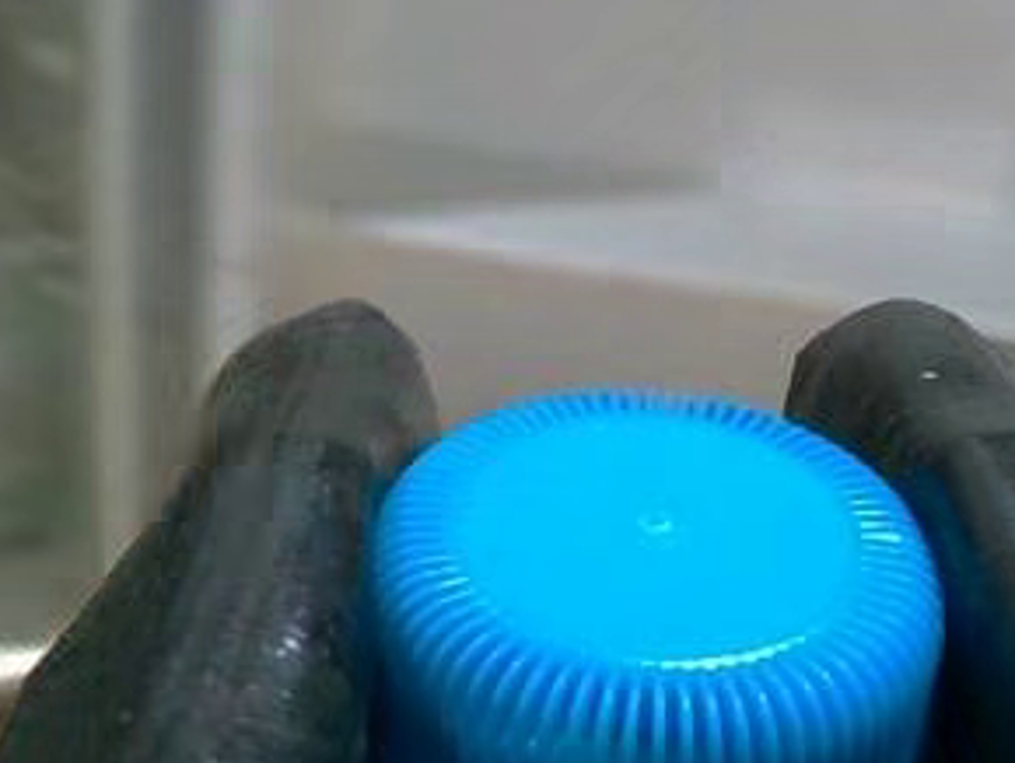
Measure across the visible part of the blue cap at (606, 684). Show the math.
True size ≈ 2.6 cm
Edge pixels: (383, 684), (929, 684)
Size in pixels = 929 - 383 = 546 px
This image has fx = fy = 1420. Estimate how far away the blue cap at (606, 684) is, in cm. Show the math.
Distance = focal length * true size / size in pixels = 1420 * 2.6 / 546 = 6.8 cm
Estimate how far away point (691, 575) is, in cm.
7.0
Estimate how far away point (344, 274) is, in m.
0.524
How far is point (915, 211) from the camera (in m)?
0.541
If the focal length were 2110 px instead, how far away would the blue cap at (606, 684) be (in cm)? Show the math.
Distance = focal length * true size / size in pixels = 2110 * 2.6 / 546 = 10.0 cm
